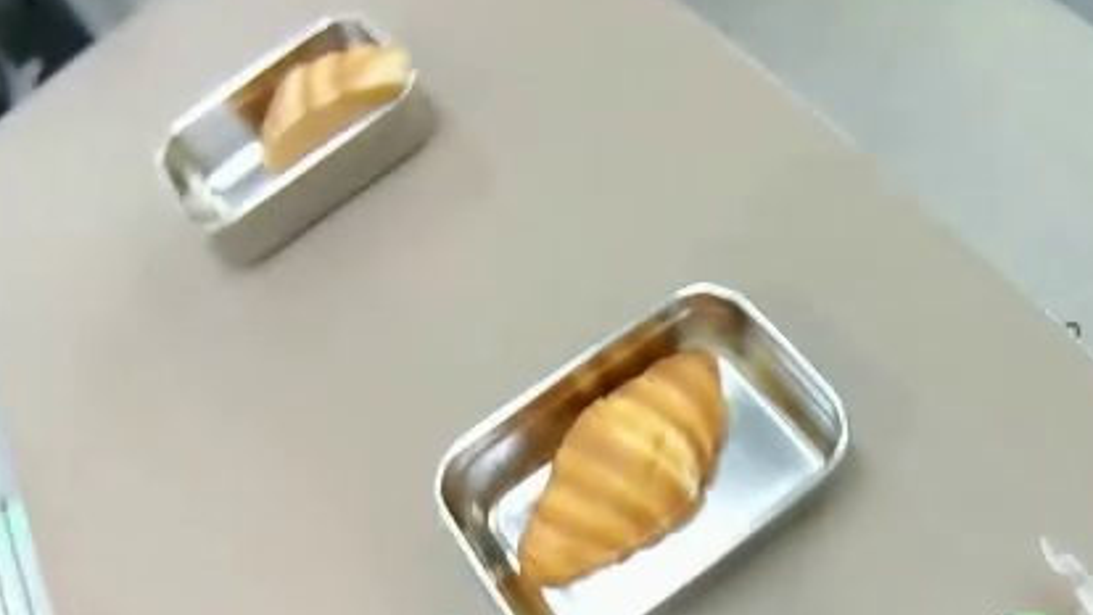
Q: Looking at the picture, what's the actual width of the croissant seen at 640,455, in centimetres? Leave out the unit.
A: 7.3
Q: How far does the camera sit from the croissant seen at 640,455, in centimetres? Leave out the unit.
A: 45.9
